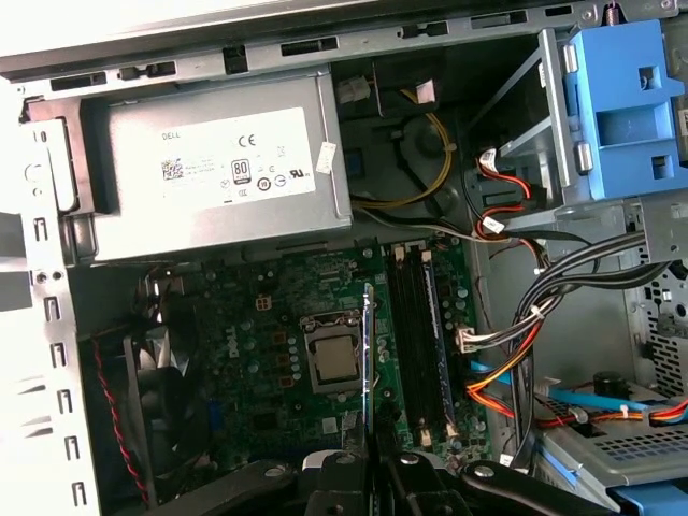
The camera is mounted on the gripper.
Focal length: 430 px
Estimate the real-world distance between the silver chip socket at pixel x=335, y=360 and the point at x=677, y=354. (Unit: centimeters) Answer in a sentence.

Going straight from the silver chip socket at pixel x=335, y=360 to the point at x=677, y=354 covers 26.8 centimeters.

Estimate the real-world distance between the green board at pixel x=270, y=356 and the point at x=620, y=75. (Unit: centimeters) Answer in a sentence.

Going straight from the green board at pixel x=270, y=356 to the point at x=620, y=75 covers 29.6 centimeters.

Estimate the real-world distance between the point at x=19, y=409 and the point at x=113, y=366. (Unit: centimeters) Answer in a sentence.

Going straight from the point at x=19, y=409 to the point at x=113, y=366 covers 23.5 centimeters.

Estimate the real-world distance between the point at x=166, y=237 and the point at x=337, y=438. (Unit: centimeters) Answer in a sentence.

Going straight from the point at x=166, y=237 to the point at x=337, y=438 covers 22.8 centimeters.

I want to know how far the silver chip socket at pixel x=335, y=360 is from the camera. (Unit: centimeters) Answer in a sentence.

Seen from the camera, the silver chip socket at pixel x=335, y=360 lies at a depth of 34.8 centimeters.

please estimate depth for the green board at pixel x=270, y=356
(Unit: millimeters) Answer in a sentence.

Looking through the camera, the green board at pixel x=270, y=356 is about 353 millimeters away.

